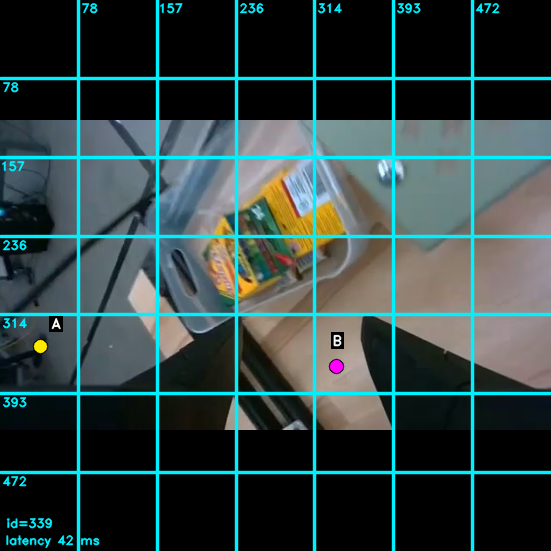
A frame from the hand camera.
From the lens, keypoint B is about 0.30 meters away.
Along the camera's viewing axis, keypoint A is 3.28 meters out.
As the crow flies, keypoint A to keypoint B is 4.21 meters.
